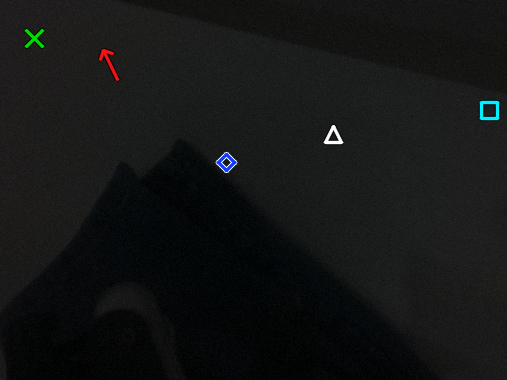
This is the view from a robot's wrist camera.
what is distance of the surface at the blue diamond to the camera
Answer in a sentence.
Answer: From the viewpoint of this photo, the surface at the blue diamond is 14.4 inches away.
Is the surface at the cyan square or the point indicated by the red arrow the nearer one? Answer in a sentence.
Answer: Of the surface at the cyan square and the point indicated by the red arrow, the lower depth value goes to the surface at the cyan square.
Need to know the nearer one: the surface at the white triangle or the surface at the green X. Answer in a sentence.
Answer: In this photo, of the surface at the white triangle and the surface at the green X, the one closer to the camera is the surface at the white triangle.
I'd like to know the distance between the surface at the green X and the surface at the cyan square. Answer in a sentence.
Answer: The Euclidean distance from the surface at the green X to the surface at the cyan square measures 15.8 inches.
